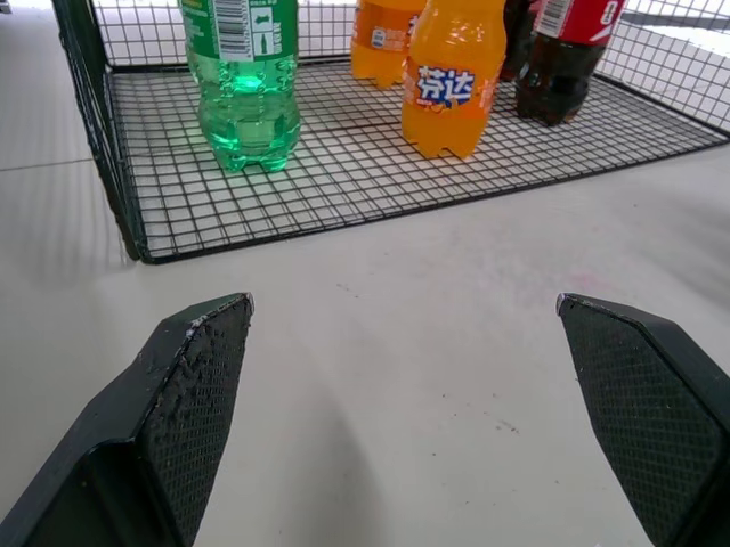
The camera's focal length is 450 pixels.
**Please determine whether point (311, 483) is closer to the camera than point (338, 209). Write 1 for yes and 0 for no.**
1

**Who's closer to the camera, point (682, 507) or point (424, 35)? Reply in plain English.**
In the comparison between point (682, 507) and point (424, 35), the closer to the camera is point (682, 507).

**quick check: point (30, 337) or point (46, 182) closer to cam? Reply in plain English.**
In the depth comparison of point (30, 337) and point (46, 182), the closer one is point (30, 337).

**What distance is there between point (226, 48) and point (311, 483)? Roughly is fine. Reply in plain English.**
Going straight from point (226, 48) to point (311, 483) covers 8 inches.

**What is the Euclidean distance between point (424, 35) and point (338, 209)? Roughly is fine. Reply in plain English.**
Taking depth into account, point (424, 35) and point (338, 209) are 5 inches apart.

**Work out how far point (46, 182) is from point (30, 337). Roughly is fine. Reply in plain English.**
From point (46, 182) to point (30, 337) it is 5 inches.

**Guess how far point (226, 48) is from the lens. Roughly is fine. Reply in plain English.**
The distance from the camera to point (226, 48) is 9 inches.

